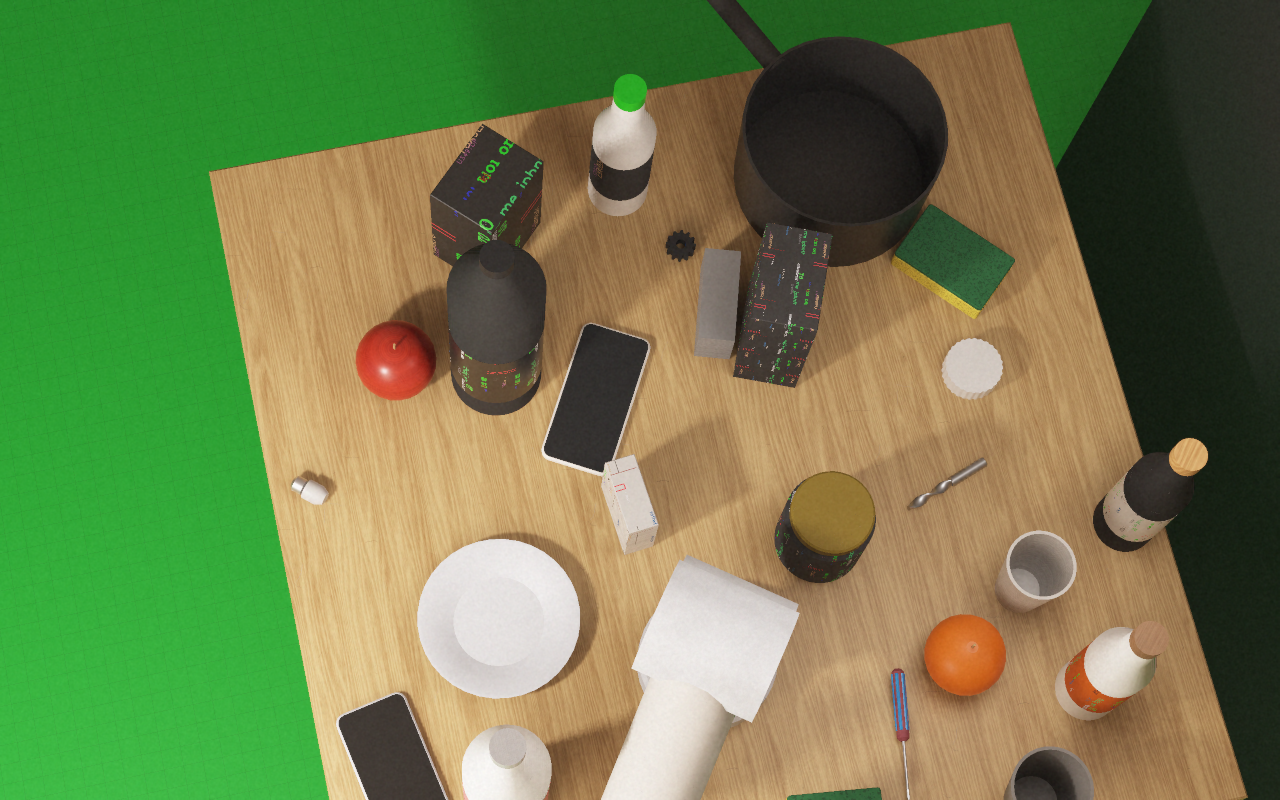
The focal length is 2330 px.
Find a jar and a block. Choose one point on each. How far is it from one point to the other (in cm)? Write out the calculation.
Jar: at (825, 527), depth: about 213.2 cm
Block: at (717, 303), depth: about 225.2 cm
Offset in the image plane: about 23.0 cm
Depth offset = 225.2 - 213.2 = 12.0 cm
Distance = sqrt(offset in the image plane^2 + depth offset^2) = sqrt(23.0^2 + 12.0^2) = 25.9 cm
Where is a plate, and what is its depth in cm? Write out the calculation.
Position in the image: (498, 618)
Opposite edges: (418, 618), (579, 618)
Size in the image = 579 - 418 = 161 px
Physical size: about 15.0 cm
Distance from the camera = focal length * physical size / size in the image = 2330 * 15.0 / 161 = 217.1 cm
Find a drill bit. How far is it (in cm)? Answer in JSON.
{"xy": [949, 482], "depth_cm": 225.9}
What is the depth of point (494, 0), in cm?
308.7
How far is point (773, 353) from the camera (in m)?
2.205
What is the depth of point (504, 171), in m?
2.175
